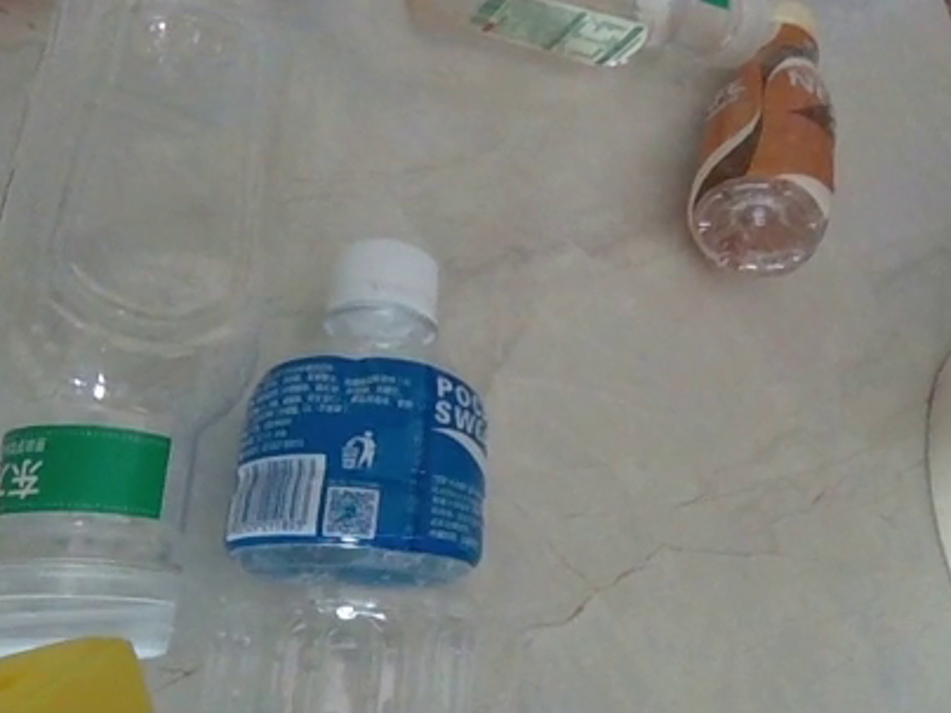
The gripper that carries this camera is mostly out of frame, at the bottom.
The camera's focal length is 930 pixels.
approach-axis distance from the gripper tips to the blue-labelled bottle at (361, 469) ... 12 centimetres
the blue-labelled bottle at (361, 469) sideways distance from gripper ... 6 centimetres to the left
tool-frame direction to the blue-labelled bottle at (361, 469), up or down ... down
